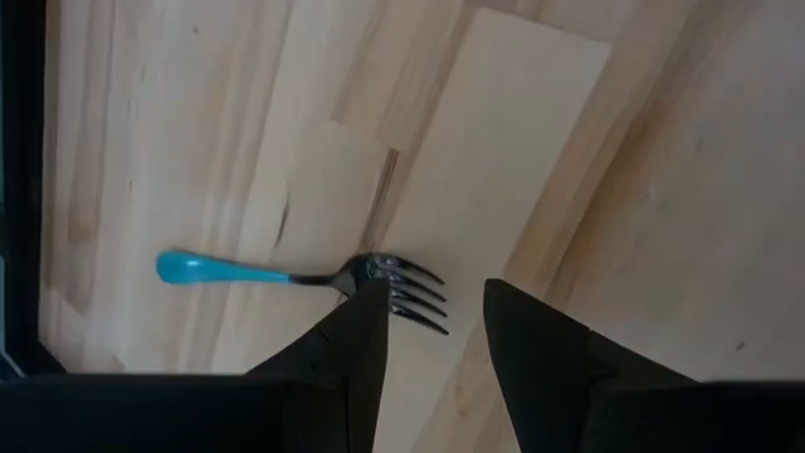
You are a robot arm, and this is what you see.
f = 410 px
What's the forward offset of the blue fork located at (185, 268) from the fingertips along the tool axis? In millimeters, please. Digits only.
87
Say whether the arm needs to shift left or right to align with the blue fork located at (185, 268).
left
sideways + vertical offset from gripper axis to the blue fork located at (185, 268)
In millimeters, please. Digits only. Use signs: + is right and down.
[-121, 32]
